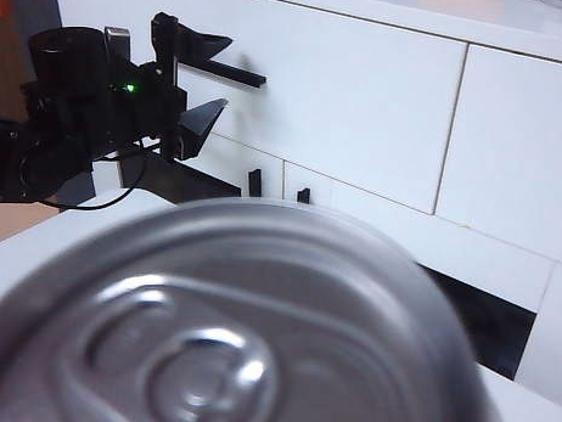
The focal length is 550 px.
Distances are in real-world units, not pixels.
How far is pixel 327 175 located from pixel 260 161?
102 millimetres

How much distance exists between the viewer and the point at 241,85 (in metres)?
0.67

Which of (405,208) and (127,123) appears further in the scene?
(405,208)

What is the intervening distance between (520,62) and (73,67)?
0.37 metres

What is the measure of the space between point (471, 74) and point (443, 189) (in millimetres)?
125

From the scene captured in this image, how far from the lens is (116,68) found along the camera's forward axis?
0.53 meters

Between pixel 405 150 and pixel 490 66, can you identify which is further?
pixel 405 150

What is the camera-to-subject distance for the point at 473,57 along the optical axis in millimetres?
486

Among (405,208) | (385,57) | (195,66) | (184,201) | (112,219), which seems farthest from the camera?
(184,201)

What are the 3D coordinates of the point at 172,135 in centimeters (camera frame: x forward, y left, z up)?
(60.6, 11.8, 8.2)

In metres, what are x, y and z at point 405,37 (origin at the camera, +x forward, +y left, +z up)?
(0.516, -0.119, 0.166)

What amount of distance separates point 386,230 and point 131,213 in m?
0.36

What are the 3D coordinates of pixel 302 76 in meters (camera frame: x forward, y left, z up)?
(0.611, -0.024, 0.151)

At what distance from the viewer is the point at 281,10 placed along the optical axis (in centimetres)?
59.0

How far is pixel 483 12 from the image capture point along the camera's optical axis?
1.616 feet

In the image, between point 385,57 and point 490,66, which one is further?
point 385,57

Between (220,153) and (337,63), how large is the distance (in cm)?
23.9

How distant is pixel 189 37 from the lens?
0.55m

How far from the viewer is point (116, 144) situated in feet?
1.68

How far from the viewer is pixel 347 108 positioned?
0.59 meters

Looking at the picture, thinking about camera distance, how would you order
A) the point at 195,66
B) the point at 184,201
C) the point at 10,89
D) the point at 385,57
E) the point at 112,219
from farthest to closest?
the point at 10,89
the point at 184,201
the point at 112,219
the point at 195,66
the point at 385,57

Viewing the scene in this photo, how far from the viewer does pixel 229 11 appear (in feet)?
2.08

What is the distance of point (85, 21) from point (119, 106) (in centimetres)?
36.5
